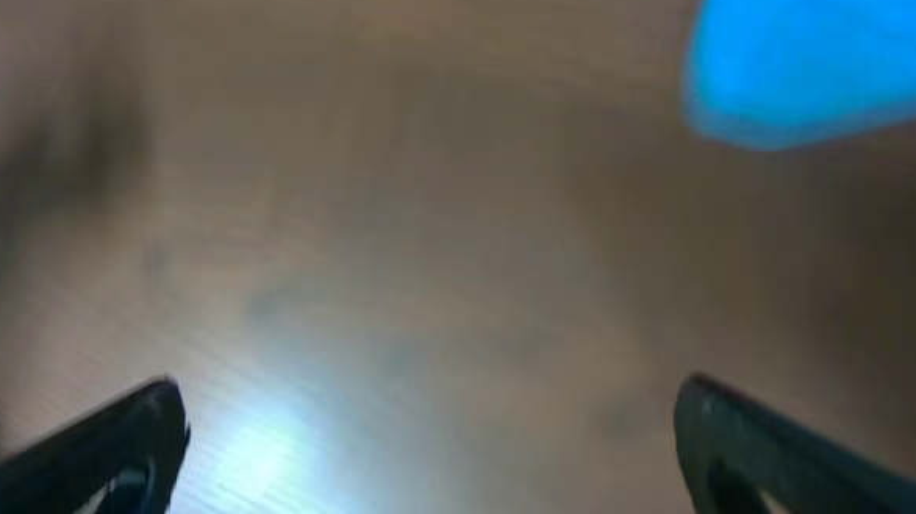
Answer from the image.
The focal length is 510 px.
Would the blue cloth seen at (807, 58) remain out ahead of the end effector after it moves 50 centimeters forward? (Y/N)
N.
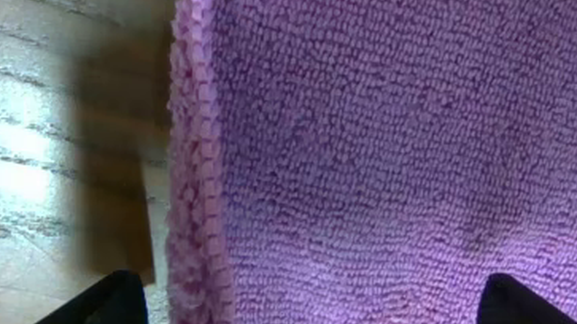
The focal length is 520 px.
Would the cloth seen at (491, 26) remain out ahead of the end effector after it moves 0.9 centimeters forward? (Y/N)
Y.
